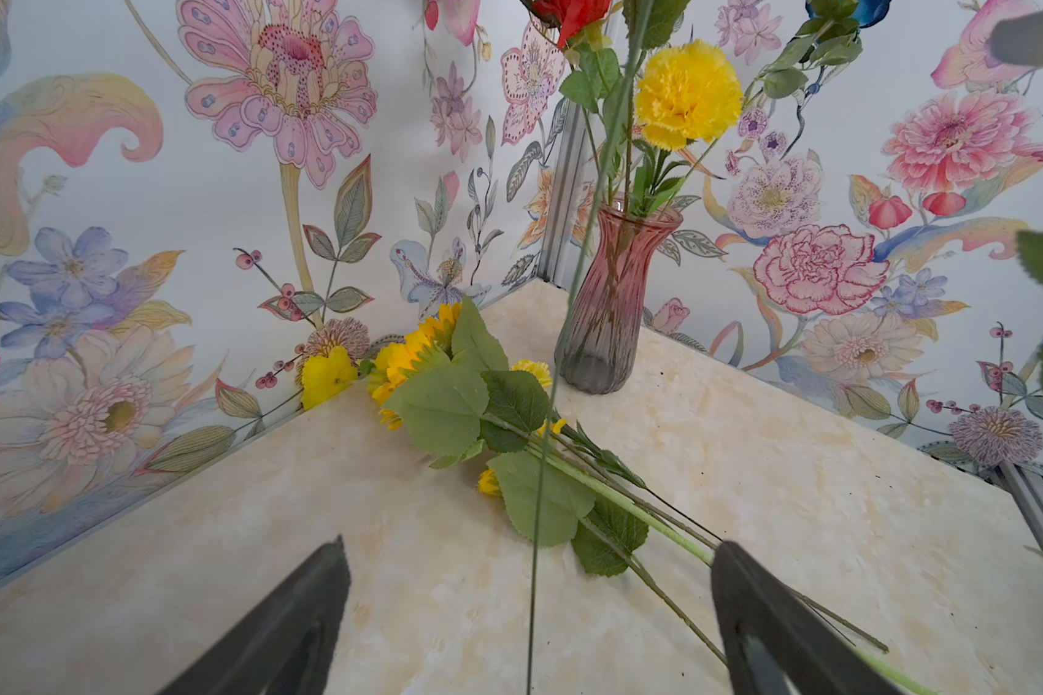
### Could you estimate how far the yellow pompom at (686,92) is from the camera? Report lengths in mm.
Roughly 270 mm

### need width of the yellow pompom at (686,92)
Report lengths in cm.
Roughly 7.0 cm

